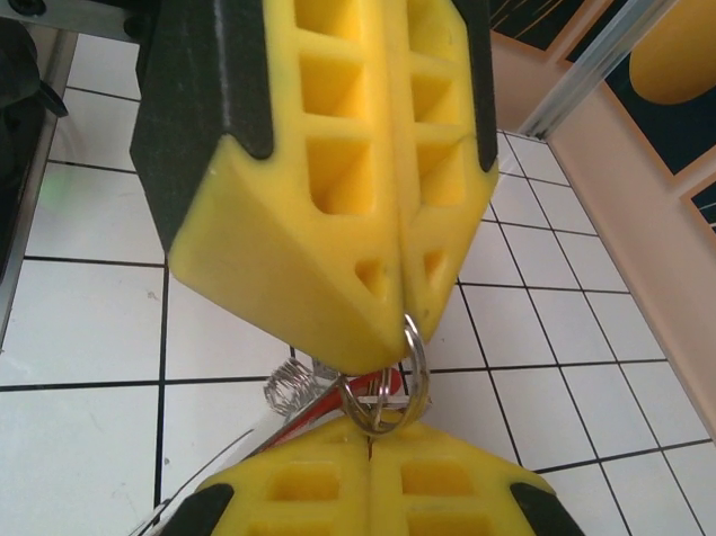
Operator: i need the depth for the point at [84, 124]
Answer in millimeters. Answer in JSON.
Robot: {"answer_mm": 414}
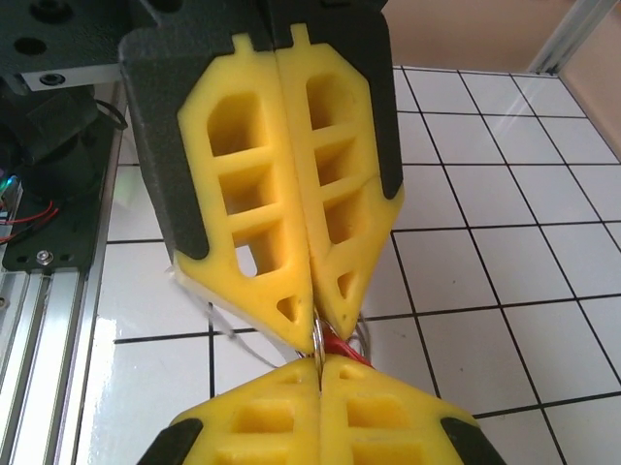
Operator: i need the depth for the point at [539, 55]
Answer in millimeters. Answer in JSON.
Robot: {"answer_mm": 713}
